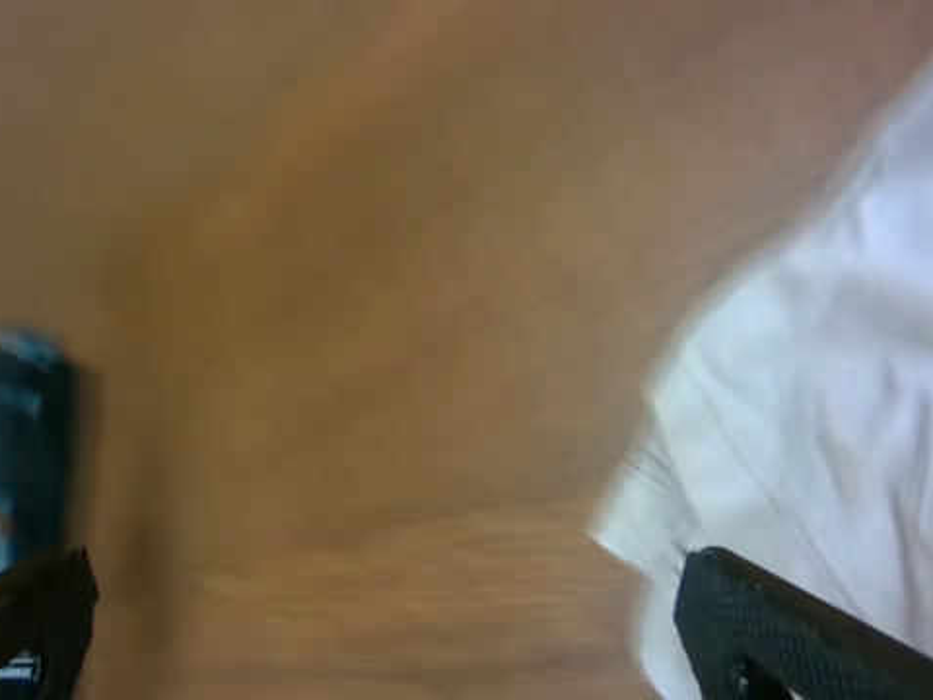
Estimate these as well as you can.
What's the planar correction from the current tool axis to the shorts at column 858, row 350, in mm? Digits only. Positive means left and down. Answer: [-186, 33]
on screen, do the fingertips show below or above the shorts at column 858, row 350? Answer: below
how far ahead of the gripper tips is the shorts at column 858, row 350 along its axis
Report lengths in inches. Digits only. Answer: 6.1
